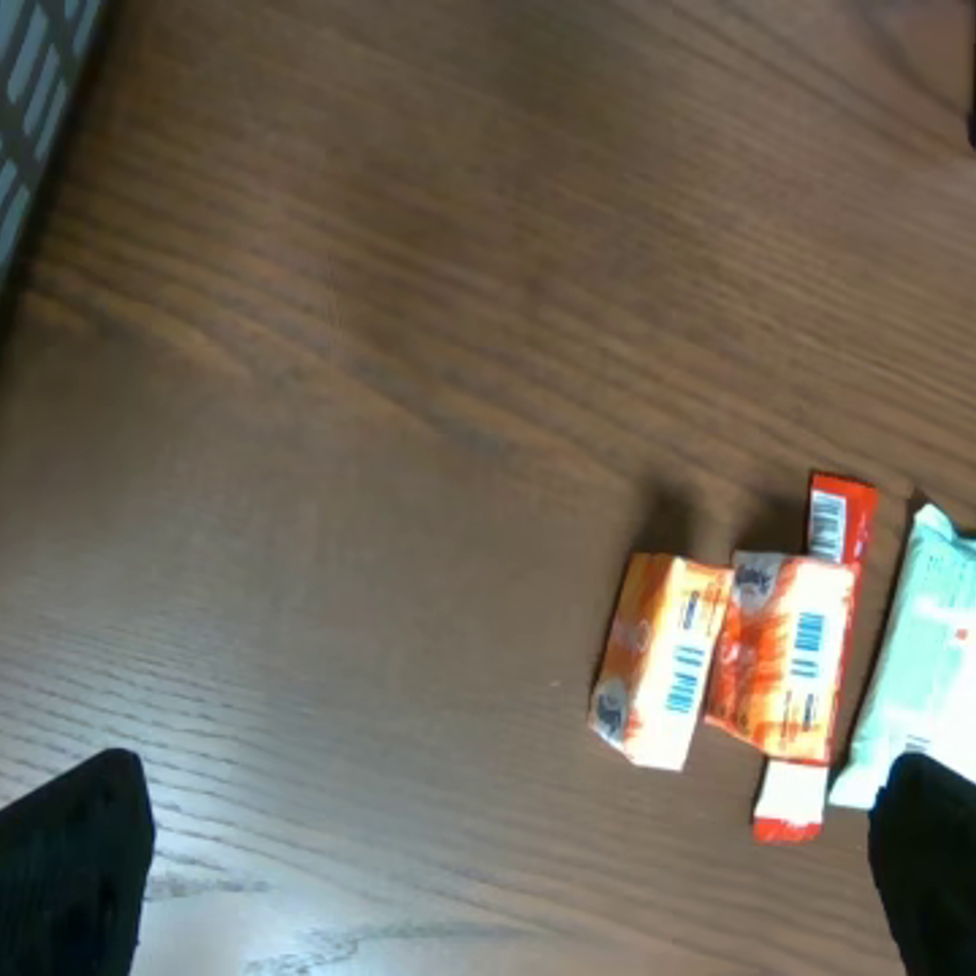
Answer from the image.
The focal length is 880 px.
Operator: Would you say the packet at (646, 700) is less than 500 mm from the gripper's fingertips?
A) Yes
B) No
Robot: A) Yes
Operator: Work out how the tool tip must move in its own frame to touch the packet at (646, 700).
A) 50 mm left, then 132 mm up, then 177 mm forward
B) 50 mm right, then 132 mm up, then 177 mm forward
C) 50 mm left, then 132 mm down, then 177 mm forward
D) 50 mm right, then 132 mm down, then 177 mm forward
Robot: D) 50 mm right, then 132 mm down, then 177 mm forward
